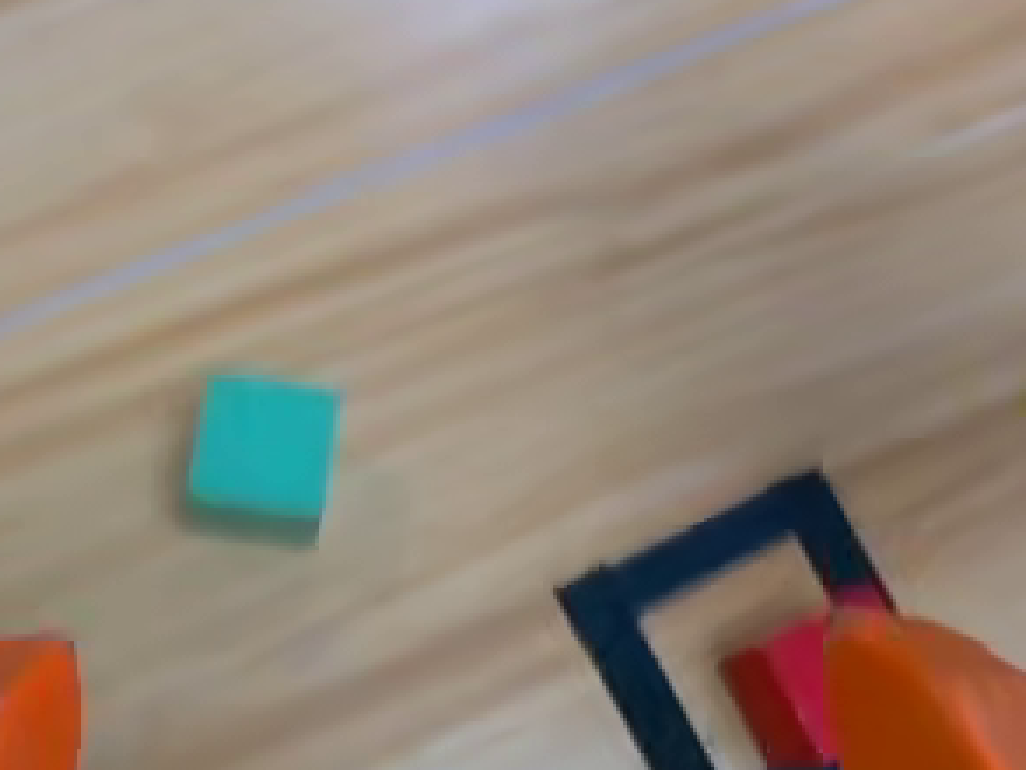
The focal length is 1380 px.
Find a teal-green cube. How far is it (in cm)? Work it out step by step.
Pixel: (260, 460)
Endpoints: (248, 531), (277, 379)
Apparent size = √((277 − 248)² + (531 − 379)²) = 155 px
Actual size ≈ 4.5 cm
Depth = focal length × actual size / apparent size = 1380 × 4.5 / 155 = 40.1 cm
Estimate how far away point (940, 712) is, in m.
0.12
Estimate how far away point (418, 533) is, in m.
0.44
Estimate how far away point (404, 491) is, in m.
0.45
